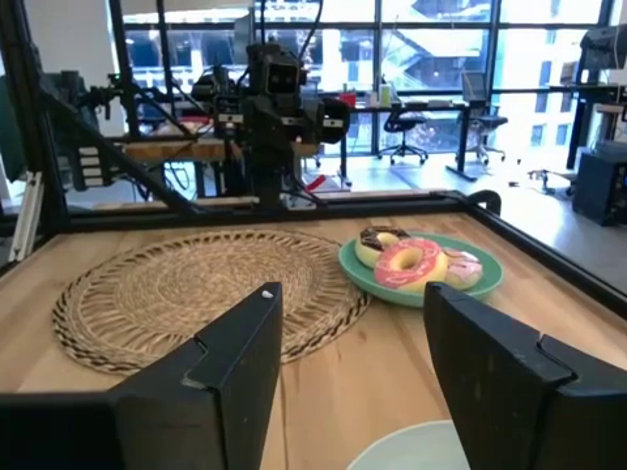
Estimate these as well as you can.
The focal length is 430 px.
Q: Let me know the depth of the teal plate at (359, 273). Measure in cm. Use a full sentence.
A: From the viewpoint of this photo, the teal plate at (359, 273) is 52.5 cm away.
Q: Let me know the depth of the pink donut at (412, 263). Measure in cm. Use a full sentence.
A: From the viewpoint of this photo, the pink donut at (412, 263) is 49.6 cm away.
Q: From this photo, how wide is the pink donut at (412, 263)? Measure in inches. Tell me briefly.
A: In reality, the pink donut at (412, 263) is 3.1 in wide.
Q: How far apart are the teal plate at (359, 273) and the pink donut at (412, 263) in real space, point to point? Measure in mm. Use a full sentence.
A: Measured in 3D, the distance from the teal plate at (359, 273) to the pink donut at (412, 263) is 67 mm.
